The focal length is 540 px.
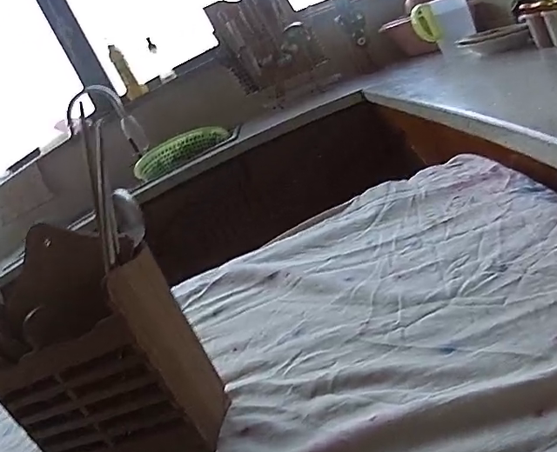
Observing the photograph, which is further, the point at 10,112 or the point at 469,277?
the point at 10,112

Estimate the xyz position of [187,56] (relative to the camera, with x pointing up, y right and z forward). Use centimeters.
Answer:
(66.5, -33.8, 198.2)

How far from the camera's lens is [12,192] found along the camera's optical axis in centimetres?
189.8

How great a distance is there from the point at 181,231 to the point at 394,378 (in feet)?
3.77

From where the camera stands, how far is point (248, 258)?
0.64 m

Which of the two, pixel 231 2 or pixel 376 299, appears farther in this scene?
pixel 231 2

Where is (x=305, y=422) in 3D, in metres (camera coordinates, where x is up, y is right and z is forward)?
(-0.123, 0.017, 0.322)

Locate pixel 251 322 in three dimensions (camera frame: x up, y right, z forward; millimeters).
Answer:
(-88, -24, 488)

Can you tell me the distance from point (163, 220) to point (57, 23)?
1.12m

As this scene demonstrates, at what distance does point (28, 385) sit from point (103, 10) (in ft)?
6.35

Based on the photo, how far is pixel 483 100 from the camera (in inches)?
27.50

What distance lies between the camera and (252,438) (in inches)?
12.97

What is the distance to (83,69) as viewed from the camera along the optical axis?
1.97 metres

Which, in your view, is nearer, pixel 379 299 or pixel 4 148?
pixel 379 299

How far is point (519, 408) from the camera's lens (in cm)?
25.1

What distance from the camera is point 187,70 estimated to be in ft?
6.01

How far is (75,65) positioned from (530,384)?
6.835 feet

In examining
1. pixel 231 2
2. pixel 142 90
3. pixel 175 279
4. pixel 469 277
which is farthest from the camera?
pixel 142 90

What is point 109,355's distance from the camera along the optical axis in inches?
12.45

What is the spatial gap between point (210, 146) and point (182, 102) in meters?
0.41

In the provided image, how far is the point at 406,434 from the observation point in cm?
27.2

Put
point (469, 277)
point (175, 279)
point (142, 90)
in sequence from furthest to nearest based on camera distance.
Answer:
point (142, 90), point (175, 279), point (469, 277)

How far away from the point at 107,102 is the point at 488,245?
1.69 m
